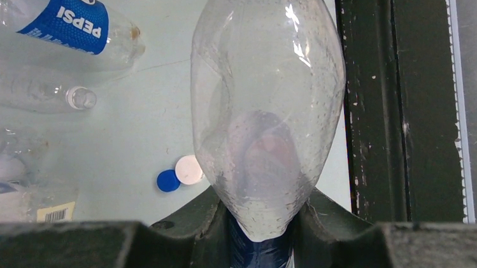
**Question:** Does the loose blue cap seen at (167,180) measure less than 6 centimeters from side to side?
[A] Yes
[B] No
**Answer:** [A]

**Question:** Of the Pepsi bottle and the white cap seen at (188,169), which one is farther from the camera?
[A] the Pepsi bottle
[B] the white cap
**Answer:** [B]

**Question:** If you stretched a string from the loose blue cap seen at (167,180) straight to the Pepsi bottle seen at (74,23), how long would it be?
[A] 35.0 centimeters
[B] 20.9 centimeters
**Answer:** [B]

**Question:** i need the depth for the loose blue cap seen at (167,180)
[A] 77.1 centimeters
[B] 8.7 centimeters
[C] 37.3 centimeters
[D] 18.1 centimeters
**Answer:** [C]

